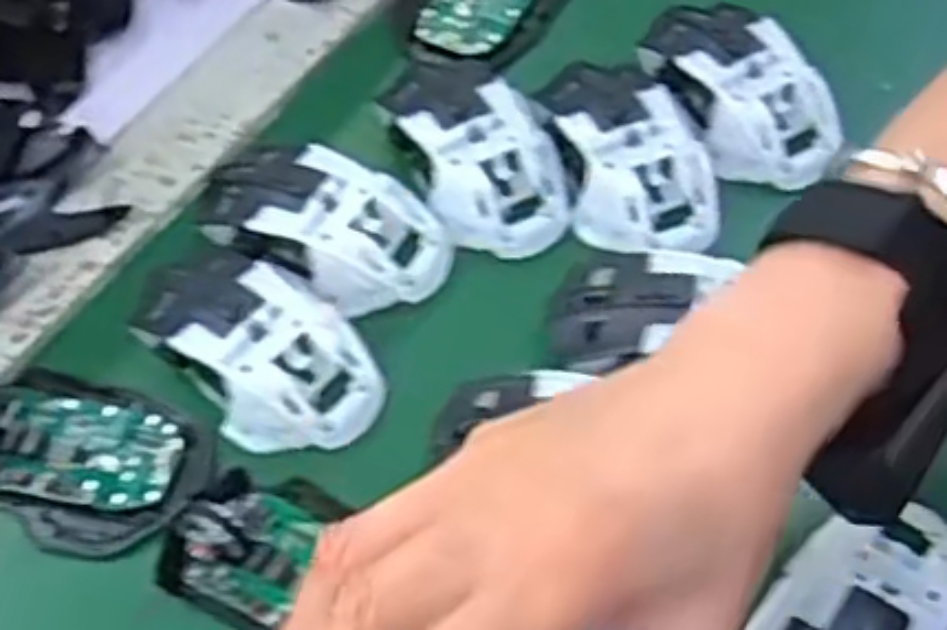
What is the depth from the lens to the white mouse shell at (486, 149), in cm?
56.5
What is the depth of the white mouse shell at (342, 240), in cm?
54.5
